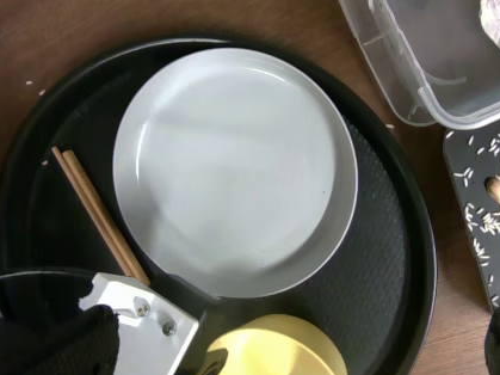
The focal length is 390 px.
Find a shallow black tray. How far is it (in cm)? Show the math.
Pixel: (368, 295)
Opposite edges: (4, 169), (432, 244)
Size in the image = √((432 - 4)² + (244 - 169)²) = 435 px
Physical size ≈ 34.3 cm
Depth = focal length × physical size / size in the image = 390 × 34.3 / 435 = 30.8 cm
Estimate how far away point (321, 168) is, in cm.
29.5
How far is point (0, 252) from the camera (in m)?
0.328
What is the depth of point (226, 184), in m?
0.307
